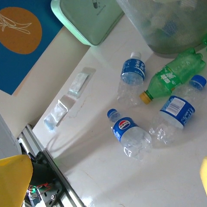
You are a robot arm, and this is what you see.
Is the Pepsi bottle at 129,131 located at the right of the gripper, in this picture?
(A) No
(B) Yes
B
How far does the Pepsi bottle at 129,131 lie from the point of view of this shot?
(A) 19.3 cm
(B) 35.4 cm
B
